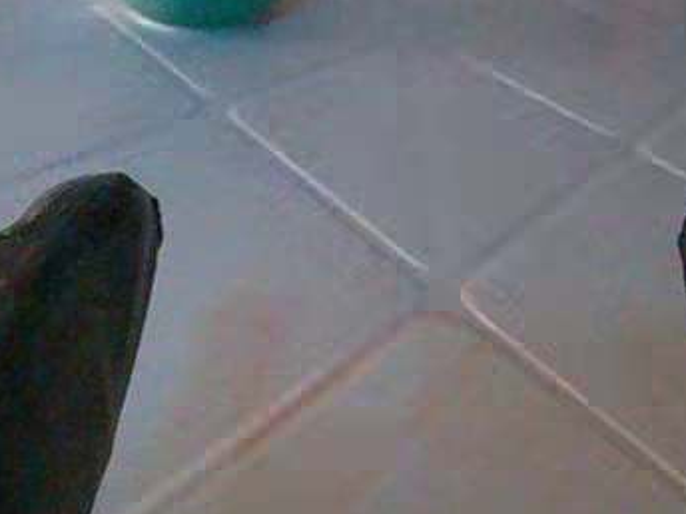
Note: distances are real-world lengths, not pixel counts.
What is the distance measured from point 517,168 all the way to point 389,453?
116 mm

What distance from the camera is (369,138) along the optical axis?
0.808 ft

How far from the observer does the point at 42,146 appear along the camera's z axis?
0.227m

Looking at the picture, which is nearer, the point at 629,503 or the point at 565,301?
the point at 629,503

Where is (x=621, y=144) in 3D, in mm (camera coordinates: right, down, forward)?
(90, -37, 260)

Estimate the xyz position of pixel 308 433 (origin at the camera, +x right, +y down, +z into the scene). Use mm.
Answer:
(-7, 33, 157)

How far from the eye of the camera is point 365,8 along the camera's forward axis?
1.084 feet

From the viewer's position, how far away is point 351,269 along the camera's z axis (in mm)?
197

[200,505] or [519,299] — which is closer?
[200,505]

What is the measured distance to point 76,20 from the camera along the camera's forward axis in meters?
0.299

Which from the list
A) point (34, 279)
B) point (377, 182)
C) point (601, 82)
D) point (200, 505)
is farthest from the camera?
point (601, 82)

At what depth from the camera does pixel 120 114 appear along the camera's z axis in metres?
0.245

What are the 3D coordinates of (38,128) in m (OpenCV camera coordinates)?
(-0.091, -0.038, 0.235)

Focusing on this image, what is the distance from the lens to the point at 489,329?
0.185 metres

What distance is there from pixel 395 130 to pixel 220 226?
2.91 inches

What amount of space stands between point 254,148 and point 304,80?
4.9 cm

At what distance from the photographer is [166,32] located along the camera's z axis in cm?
29.6

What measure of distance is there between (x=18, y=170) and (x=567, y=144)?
0.545 feet

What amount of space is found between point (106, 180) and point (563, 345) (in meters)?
0.123

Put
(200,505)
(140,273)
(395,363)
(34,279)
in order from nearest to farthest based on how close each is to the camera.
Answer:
(34,279) < (140,273) < (200,505) < (395,363)

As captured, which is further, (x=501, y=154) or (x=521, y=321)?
(x=501, y=154)

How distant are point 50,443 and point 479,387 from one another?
0.114 meters

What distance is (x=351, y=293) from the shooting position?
0.190 metres
